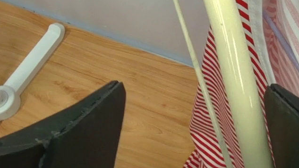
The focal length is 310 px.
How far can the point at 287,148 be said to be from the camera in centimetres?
10.9

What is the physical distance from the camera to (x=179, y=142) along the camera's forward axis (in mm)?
567

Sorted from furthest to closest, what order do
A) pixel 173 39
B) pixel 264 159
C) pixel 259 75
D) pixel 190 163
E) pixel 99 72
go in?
pixel 99 72 > pixel 173 39 > pixel 190 163 > pixel 259 75 > pixel 264 159

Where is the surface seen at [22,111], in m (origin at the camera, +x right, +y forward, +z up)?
(-0.233, 0.617, -0.049)

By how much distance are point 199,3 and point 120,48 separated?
24.7 cm

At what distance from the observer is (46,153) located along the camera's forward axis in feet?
0.266

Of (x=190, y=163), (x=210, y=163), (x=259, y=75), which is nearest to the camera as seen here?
(x=259, y=75)

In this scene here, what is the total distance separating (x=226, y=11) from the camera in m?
0.119

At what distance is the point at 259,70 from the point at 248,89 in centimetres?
14.1

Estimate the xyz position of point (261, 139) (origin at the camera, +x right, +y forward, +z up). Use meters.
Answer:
(0.044, 0.118, -0.022)

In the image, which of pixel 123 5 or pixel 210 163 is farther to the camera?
pixel 123 5

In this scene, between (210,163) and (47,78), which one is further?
(47,78)

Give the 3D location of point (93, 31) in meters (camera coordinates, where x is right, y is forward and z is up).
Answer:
(-0.119, 0.684, 0.117)

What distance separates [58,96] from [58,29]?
0.145 meters

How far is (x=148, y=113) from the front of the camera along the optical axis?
59.6 cm

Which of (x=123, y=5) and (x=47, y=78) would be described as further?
(x=47, y=78)

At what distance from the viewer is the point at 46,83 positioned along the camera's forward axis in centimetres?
64.0

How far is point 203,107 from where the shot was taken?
42.3cm

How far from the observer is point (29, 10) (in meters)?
0.726

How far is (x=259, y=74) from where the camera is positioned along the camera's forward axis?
0.248m

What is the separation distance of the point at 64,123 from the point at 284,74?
190mm

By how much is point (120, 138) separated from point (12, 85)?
9.13 inches

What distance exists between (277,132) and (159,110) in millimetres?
476
